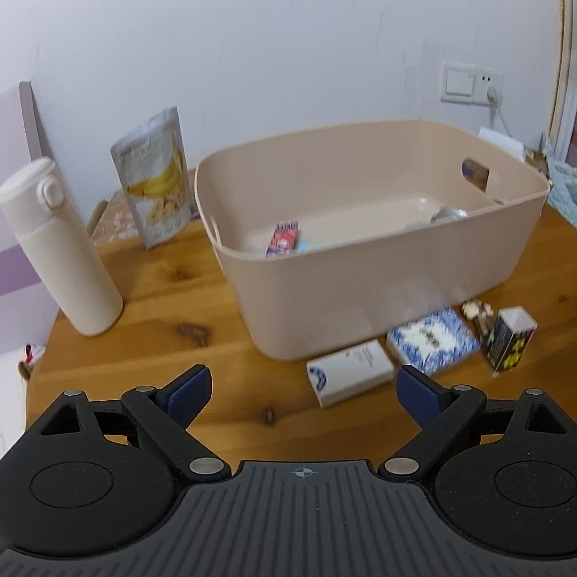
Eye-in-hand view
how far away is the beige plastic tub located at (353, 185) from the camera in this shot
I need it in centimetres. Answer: about 38.0 cm
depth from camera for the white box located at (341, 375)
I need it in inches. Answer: about 9.3 in
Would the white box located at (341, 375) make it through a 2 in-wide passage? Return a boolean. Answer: true
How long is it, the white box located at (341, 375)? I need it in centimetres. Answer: about 6.1 cm
